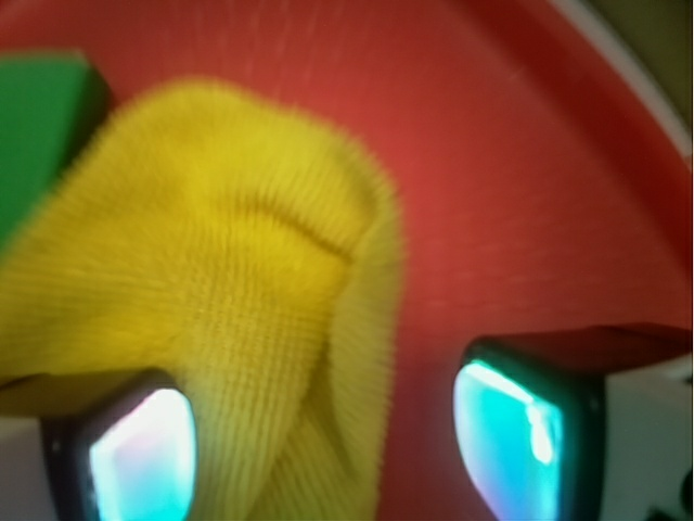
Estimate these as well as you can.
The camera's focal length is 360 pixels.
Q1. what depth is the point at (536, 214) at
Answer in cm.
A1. about 10.5 centimetres

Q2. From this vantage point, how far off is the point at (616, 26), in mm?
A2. about 121 millimetres

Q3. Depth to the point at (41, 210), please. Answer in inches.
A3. about 2.6 inches

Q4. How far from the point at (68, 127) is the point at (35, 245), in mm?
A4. about 27 millimetres

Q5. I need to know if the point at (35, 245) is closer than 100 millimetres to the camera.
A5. yes

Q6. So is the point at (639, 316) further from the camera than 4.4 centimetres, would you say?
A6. yes

